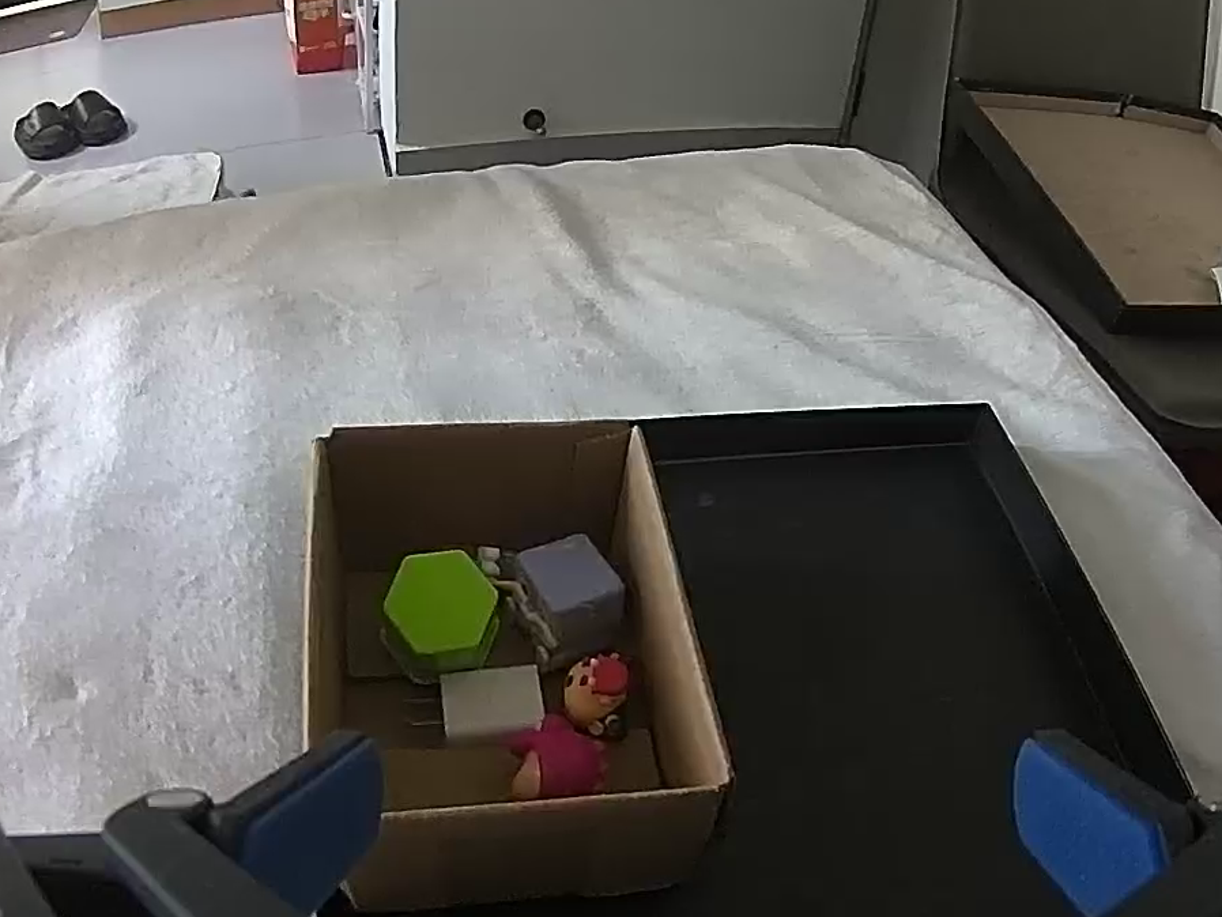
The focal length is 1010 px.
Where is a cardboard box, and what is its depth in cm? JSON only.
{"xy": [689, 682], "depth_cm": 38.6}
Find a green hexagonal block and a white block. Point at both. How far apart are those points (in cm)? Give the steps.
Green hexagonal block: at (437, 608), depth ~ 42.0 cm
White block: at (493, 704), depth ~ 43.4 cm
Offset across the image ~ 4.8 cm
Depth offset = 43.4 - 42.0 = 1.4 cm
Straight-line distance = sqrt(offset across the image**2 + depth offset**2) = sqrt(4.8**2 + 1.4**2) = 5.0 cm
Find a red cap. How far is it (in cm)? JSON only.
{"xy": [608, 678], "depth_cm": 42.7}
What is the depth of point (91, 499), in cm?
52.1
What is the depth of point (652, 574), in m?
0.43
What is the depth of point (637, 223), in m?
0.81
